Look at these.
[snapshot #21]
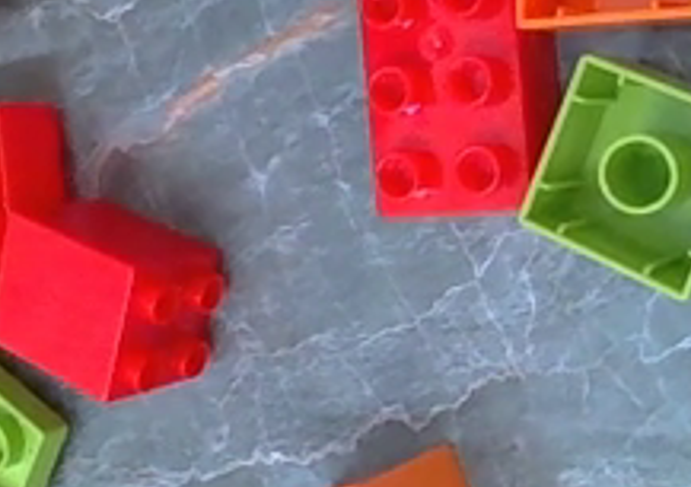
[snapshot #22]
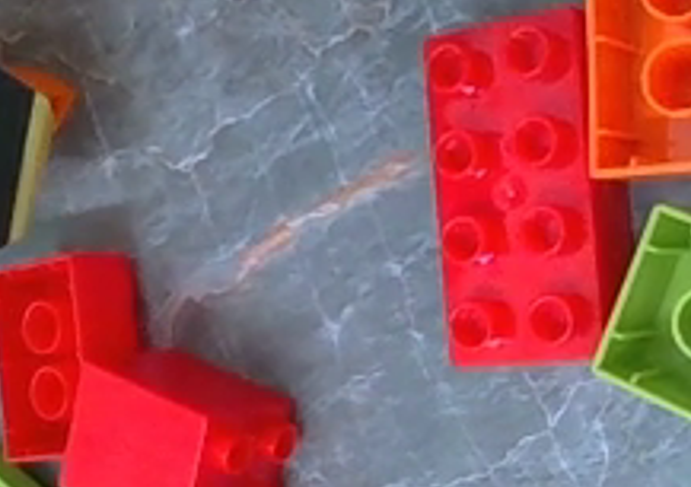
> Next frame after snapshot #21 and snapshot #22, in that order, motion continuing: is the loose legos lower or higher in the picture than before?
Lower.
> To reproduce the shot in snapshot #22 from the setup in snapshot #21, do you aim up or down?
Up.
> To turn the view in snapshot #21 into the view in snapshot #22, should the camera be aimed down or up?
Up.
